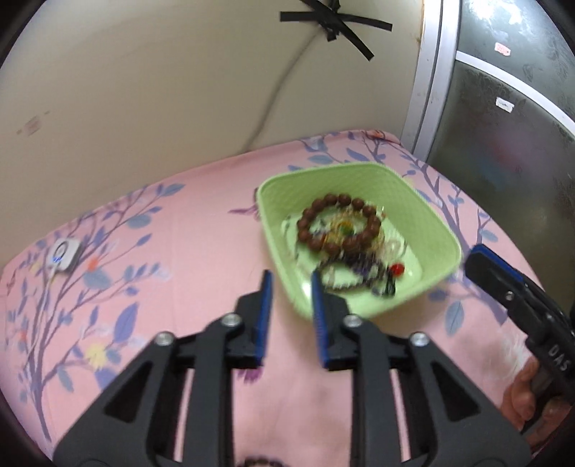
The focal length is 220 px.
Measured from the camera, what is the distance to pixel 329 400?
134 millimetres

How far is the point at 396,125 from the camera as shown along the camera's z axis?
17.88 inches

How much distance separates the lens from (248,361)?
0.218ft

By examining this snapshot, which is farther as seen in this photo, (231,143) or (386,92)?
(386,92)

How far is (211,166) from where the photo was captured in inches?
13.60

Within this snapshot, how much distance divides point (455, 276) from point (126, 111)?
482mm

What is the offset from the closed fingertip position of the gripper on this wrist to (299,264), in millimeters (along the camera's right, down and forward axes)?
(10, 3, 88)

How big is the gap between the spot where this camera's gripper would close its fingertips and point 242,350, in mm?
65

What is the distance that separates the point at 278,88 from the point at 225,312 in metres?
0.323

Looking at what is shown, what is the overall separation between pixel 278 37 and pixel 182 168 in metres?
0.261

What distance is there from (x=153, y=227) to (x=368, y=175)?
29.5cm

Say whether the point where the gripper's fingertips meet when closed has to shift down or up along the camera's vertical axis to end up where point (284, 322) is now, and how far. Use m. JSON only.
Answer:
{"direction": "down", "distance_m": 0.049}

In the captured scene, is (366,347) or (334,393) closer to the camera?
(366,347)

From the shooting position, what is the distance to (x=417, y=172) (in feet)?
1.145

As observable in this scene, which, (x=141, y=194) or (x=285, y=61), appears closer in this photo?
(x=285, y=61)

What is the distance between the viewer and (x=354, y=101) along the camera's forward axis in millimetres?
370

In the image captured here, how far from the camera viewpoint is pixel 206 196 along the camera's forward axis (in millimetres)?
305

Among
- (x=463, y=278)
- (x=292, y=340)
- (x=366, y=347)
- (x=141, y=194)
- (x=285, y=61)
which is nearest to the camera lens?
(x=366, y=347)

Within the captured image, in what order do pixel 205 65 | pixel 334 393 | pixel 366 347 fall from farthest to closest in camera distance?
pixel 205 65 → pixel 334 393 → pixel 366 347

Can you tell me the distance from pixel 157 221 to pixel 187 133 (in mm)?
141

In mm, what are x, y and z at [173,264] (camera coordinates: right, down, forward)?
(-132, 42, 223)

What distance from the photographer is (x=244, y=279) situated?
213 millimetres

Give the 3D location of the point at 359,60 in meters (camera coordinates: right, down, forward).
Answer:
(0.127, -0.305, 0.305)

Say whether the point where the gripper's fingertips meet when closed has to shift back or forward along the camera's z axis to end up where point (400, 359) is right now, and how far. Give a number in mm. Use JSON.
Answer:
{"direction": "back", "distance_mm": 70}

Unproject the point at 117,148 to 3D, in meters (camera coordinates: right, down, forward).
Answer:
(-0.265, -0.121, 0.247)

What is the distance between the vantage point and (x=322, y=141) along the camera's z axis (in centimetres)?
39.6

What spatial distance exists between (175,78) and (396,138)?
446 mm
